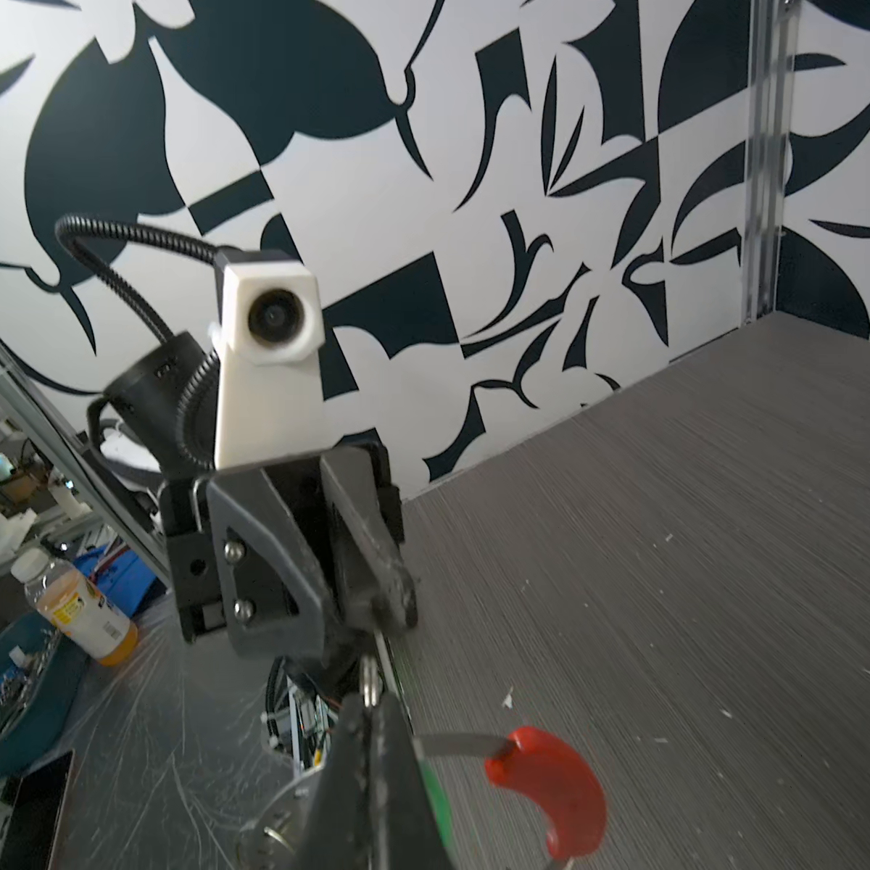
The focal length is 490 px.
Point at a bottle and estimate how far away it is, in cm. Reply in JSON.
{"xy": [60, 593], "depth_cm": 66.3}
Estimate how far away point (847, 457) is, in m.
0.528
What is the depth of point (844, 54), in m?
0.561
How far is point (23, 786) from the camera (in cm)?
61.3
